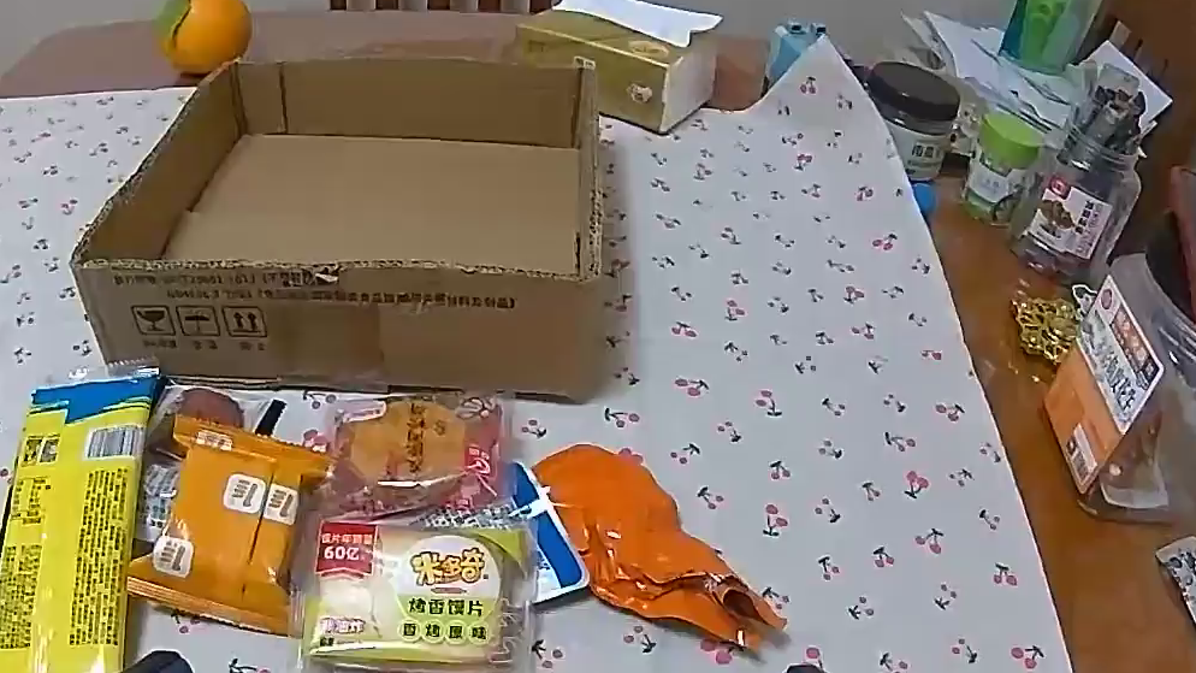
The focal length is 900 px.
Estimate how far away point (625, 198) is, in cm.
56.6
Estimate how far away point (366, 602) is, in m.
0.339
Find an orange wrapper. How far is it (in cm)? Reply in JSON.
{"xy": [653, 570], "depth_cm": 35.3}
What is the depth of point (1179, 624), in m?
0.355
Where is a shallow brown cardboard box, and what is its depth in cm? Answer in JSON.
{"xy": [353, 222], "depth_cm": 52.2}
